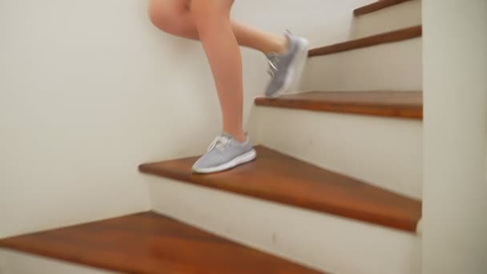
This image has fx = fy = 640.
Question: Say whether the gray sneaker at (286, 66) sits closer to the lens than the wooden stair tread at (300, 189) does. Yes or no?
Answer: no

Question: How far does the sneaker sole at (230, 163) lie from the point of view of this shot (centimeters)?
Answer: I'd estimate 227.3 cm.

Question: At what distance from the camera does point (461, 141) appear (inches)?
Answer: 64.5 in from the camera.

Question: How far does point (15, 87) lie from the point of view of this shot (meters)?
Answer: It's roughly 2.278 m from the lens.

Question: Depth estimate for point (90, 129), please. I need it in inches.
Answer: That's 95.0 in.

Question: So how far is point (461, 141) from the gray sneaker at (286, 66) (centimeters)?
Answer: Looks like 105.8 cm.

